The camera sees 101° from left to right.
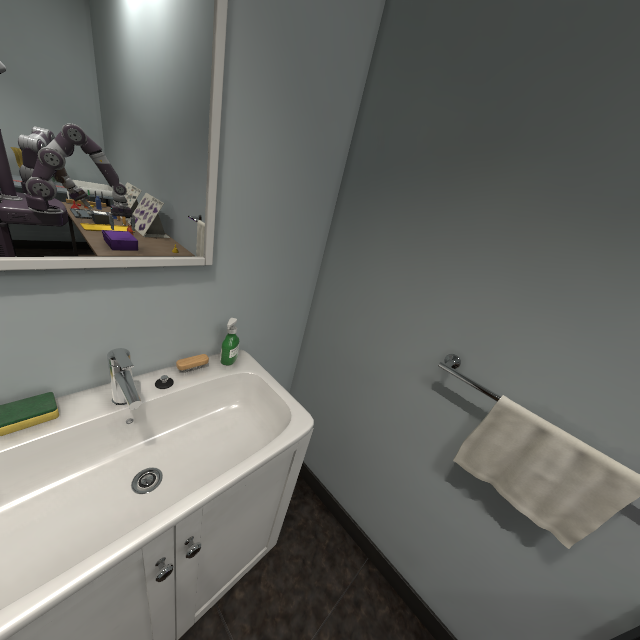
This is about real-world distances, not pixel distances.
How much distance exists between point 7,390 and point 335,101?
1.140m

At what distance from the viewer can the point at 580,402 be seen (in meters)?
0.634

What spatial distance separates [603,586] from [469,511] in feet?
1.000

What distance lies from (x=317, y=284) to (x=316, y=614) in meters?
1.312

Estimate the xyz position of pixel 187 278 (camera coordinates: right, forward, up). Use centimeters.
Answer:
(-37.8, 75.0, 11.8)

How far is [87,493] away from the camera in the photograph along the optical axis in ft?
2.010

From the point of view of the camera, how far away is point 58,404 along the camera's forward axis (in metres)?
0.640

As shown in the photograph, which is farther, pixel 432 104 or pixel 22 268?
pixel 432 104

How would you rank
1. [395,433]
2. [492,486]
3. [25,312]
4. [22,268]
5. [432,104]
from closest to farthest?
[22,268], [25,312], [432,104], [492,486], [395,433]

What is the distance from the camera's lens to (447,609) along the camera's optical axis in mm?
992

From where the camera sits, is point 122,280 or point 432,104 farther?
point 432,104

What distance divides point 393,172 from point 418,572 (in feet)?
4.958

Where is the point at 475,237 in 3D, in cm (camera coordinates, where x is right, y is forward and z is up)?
(42.8, 72.4, 22.7)

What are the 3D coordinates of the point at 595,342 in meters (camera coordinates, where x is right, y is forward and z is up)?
(0.628, 0.599, -0.051)

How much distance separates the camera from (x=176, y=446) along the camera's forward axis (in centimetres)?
75.9

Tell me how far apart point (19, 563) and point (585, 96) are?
1.447m

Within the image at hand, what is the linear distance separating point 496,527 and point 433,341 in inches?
23.82

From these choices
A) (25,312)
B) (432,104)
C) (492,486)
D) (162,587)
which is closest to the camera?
(25,312)

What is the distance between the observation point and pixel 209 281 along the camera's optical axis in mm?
802

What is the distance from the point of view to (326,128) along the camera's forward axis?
837mm

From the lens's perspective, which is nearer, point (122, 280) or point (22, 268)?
point (22, 268)

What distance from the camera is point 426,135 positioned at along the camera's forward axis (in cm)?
76.3

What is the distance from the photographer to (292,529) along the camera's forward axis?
1256 millimetres
